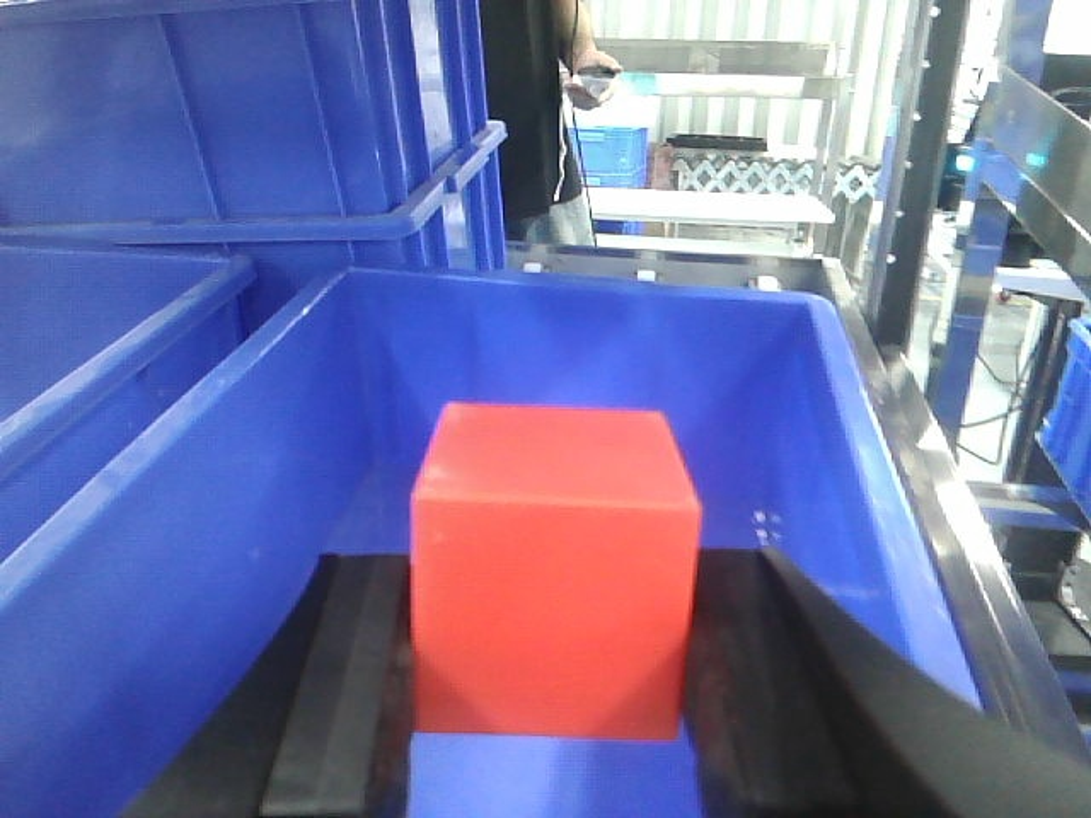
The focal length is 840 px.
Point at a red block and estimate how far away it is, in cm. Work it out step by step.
Position in the image: (556, 547)
Opposite edges: (410, 566), (696, 577)
Span in pixels = √((696 - 410)² + (577 - 566)²) = 286 px
Physical span ≈ 3.6 cm
Distance = focal length × physical span / span in pixels = 840 × 3.6 / 286 = 10.6 cm
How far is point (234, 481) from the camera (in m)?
0.459
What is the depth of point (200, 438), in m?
0.423
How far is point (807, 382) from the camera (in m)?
0.534
